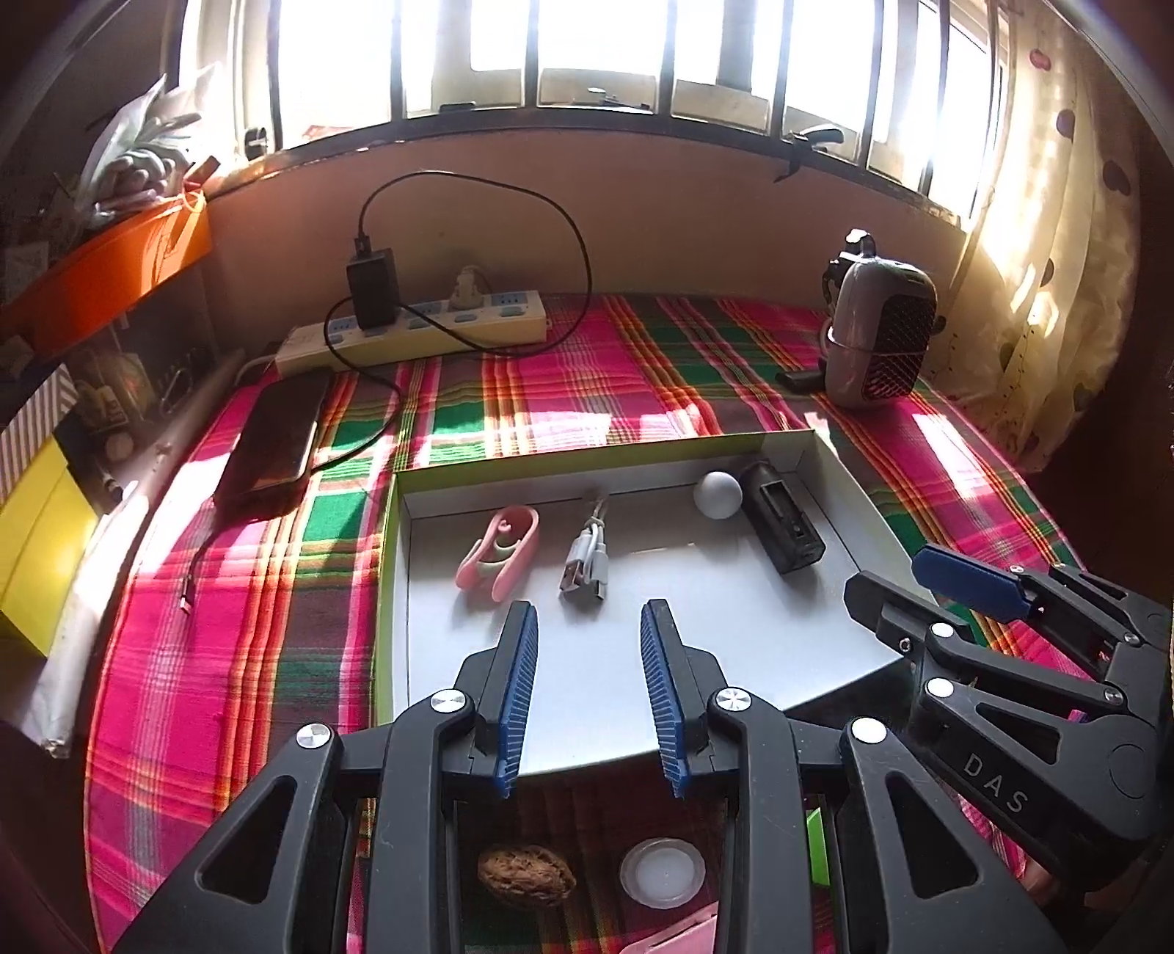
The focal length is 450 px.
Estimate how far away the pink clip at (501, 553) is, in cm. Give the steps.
Actual size ≈ 4.1 cm
Edges: (484, 579), (532, 508)
Size in the image = √((532 - 484)² + (579 - 508)²) = 86 px
Distance = focal length · actual size / size in the image = 450 · 4.1 / 86 = 21.5 cm
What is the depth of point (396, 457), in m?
0.269
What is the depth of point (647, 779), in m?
0.148
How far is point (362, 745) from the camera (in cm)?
6.9
